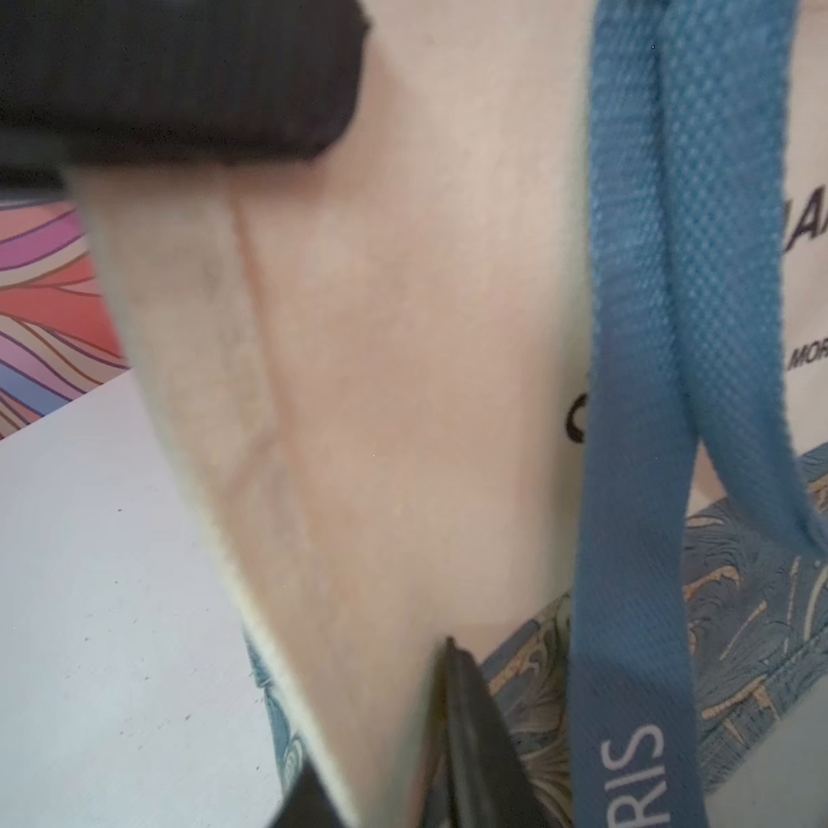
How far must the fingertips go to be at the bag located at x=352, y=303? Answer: About 7.2 cm
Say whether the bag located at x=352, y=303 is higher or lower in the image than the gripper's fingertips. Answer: Higher
